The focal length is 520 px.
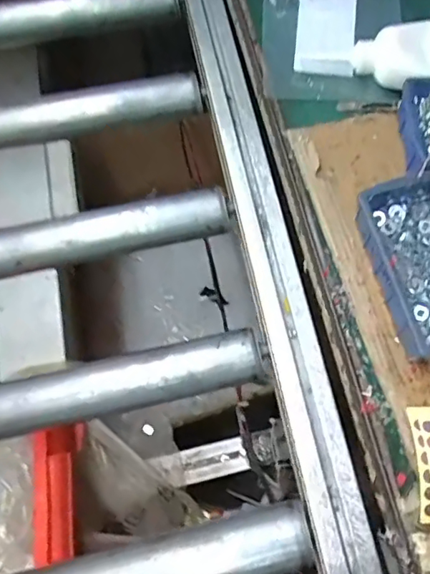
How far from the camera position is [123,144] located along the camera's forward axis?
1.147 m

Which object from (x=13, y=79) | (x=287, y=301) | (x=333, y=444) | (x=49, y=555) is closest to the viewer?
(x=333, y=444)

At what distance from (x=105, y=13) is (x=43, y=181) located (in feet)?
0.917

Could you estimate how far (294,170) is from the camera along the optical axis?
48.0 cm

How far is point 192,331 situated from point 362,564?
717mm

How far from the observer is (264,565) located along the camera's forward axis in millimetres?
412

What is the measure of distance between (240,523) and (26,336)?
40.7cm

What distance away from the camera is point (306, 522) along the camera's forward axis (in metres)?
0.417

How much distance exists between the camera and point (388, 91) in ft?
1.608

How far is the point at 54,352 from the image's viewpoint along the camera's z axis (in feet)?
2.293

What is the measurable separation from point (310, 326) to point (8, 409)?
0.849 ft

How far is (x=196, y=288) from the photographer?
1.093 meters

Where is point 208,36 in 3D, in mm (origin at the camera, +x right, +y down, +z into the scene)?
(-7, -281, 569)

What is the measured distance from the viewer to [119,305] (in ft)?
3.703

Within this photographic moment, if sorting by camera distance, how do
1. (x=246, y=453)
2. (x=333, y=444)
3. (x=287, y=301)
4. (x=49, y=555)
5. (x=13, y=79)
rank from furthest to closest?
(x=13, y=79) > (x=246, y=453) > (x=49, y=555) > (x=287, y=301) > (x=333, y=444)

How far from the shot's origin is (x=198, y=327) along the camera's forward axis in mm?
1081

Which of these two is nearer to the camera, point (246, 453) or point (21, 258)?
point (21, 258)

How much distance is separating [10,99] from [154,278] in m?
0.440

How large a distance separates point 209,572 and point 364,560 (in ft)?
0.383

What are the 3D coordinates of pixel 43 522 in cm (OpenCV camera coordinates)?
(-16.3, 22.4, 53.2)

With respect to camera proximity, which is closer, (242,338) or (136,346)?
(242,338)

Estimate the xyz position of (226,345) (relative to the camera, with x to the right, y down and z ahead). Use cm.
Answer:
(1.1, 5.0, 46.0)

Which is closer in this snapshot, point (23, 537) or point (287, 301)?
point (287, 301)
